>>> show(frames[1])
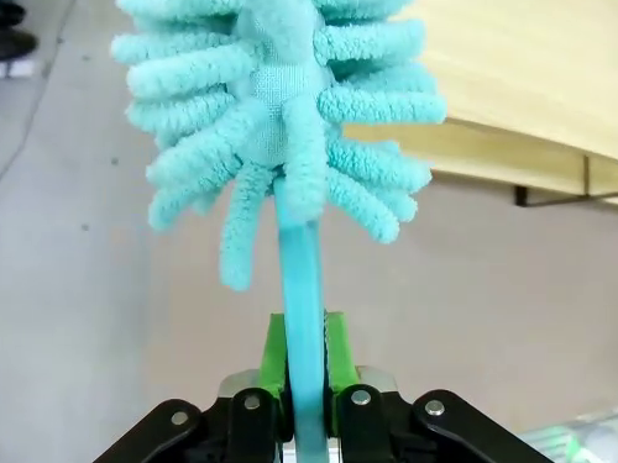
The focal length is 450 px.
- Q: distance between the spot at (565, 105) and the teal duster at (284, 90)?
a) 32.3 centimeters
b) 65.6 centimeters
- a
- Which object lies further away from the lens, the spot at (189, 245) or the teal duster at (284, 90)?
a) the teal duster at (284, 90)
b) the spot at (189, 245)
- b
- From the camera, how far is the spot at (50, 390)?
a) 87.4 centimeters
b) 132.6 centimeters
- b
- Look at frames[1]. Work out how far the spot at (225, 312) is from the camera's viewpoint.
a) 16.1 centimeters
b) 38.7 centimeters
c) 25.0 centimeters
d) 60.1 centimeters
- d
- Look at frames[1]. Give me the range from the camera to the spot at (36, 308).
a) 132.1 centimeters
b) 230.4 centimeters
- a
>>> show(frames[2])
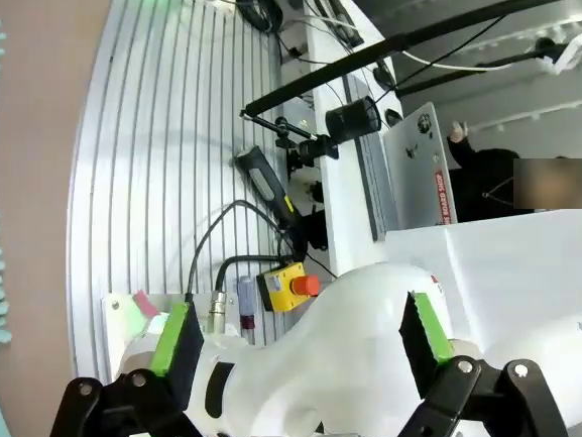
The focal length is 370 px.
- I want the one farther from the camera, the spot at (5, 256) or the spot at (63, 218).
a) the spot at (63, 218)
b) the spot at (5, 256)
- a
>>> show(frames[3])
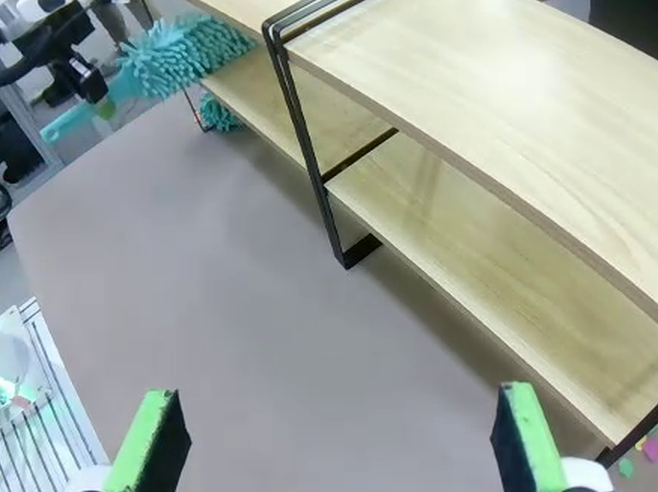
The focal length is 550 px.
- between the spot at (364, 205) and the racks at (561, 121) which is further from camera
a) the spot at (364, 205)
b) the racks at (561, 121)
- a
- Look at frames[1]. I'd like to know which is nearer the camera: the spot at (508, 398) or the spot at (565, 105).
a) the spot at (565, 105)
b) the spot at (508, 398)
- a
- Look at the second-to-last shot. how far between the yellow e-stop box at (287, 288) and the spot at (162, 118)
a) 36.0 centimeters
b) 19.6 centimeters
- a
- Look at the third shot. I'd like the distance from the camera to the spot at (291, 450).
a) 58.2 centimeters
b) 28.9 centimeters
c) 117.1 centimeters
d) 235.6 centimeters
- a
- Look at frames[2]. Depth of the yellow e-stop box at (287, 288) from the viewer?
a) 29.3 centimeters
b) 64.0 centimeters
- b
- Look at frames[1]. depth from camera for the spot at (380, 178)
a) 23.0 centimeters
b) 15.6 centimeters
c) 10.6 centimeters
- c
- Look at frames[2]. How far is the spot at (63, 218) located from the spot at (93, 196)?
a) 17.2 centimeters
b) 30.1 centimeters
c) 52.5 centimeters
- a
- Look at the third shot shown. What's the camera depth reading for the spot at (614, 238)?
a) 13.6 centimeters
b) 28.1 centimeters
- b
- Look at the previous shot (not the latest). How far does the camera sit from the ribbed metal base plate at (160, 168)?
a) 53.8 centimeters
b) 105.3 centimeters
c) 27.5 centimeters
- a
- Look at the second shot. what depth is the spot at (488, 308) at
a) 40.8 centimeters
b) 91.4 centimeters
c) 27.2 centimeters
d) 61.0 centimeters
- d
